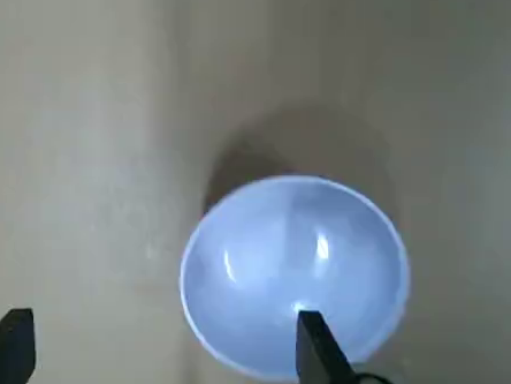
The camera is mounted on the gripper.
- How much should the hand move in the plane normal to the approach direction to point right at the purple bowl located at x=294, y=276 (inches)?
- Shift 2.9 in right and 1.5 in down.
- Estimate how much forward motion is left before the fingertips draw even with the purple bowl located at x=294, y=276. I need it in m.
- Approx. 0.142 m.
